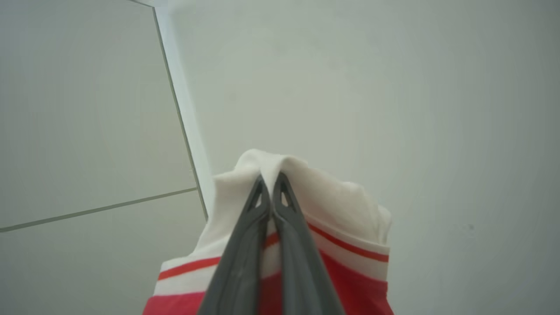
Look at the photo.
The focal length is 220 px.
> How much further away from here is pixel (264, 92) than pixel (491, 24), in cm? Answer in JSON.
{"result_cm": 20.1}
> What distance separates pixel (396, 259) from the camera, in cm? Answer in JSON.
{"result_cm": 44.4}
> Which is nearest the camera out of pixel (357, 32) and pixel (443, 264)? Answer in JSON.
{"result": "pixel (443, 264)"}
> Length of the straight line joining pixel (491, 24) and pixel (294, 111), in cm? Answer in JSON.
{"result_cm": 40.4}
